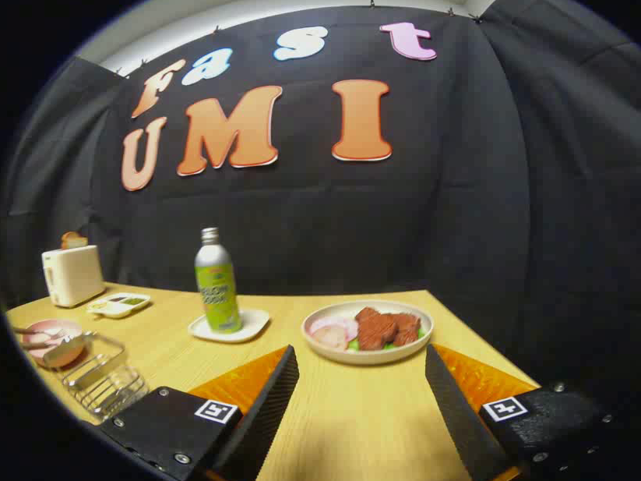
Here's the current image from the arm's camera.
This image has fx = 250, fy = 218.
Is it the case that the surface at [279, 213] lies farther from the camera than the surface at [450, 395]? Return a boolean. True
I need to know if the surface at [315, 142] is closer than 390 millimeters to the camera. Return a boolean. False
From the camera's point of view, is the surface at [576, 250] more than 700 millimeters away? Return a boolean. False
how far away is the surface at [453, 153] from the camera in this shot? 608 millimeters.
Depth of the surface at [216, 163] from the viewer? 721 millimeters.
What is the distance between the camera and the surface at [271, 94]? 675 millimeters.
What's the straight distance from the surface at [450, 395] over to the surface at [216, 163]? 825 millimeters.
